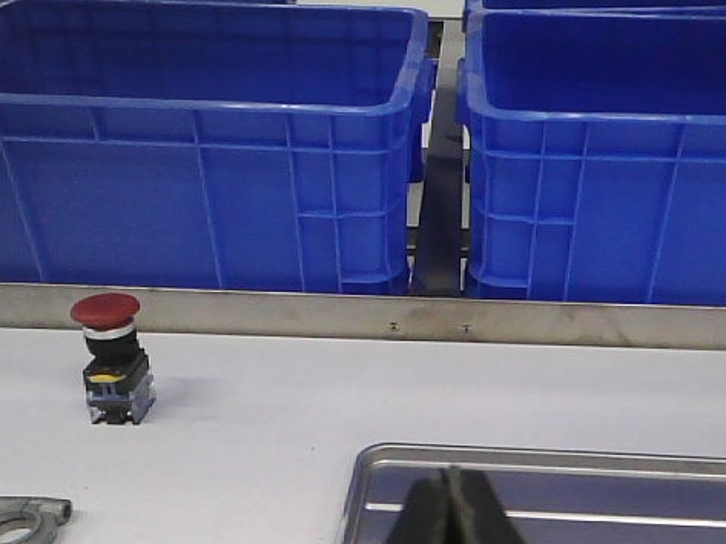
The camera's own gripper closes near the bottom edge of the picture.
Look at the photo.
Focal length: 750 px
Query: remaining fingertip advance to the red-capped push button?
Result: 13.0 inches
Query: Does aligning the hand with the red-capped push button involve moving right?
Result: No
